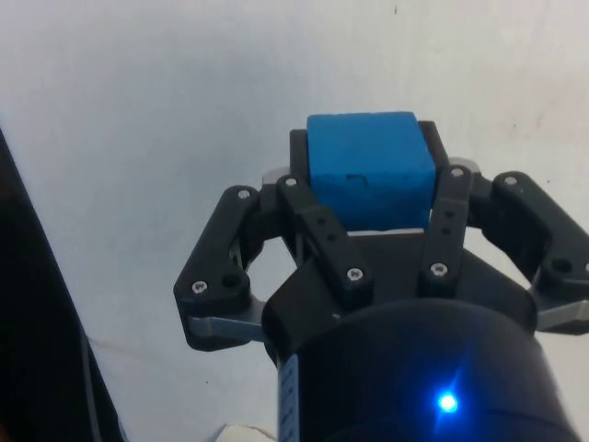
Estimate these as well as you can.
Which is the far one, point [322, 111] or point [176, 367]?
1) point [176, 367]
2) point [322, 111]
1)
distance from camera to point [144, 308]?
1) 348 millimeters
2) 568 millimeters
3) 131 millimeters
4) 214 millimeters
2)
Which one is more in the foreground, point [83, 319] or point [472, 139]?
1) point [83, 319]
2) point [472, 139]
2)
